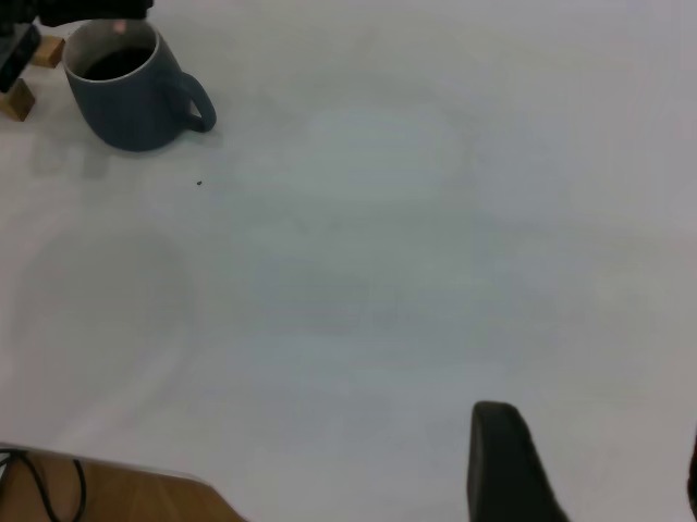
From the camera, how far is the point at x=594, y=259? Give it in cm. 54.0
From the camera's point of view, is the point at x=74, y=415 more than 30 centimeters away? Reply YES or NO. YES.
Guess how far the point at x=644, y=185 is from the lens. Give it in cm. 57.6
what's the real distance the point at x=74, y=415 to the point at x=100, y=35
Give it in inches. 12.6
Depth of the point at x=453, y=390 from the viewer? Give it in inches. 19.2
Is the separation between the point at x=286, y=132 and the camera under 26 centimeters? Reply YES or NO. NO.
